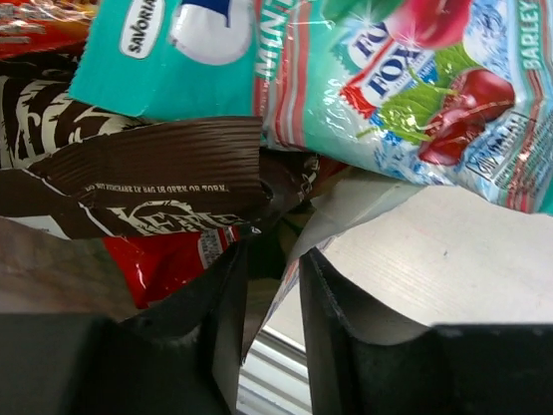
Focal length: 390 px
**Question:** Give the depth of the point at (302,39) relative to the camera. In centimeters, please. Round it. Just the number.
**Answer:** 12

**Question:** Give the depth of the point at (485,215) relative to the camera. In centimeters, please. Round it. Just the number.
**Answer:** 38

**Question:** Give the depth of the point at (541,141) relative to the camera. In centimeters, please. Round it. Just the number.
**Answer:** 11

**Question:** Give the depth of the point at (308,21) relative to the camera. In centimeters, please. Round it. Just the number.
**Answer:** 12

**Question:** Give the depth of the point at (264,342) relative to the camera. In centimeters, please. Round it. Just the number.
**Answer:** 44

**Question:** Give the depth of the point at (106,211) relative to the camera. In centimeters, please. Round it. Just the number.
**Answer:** 13

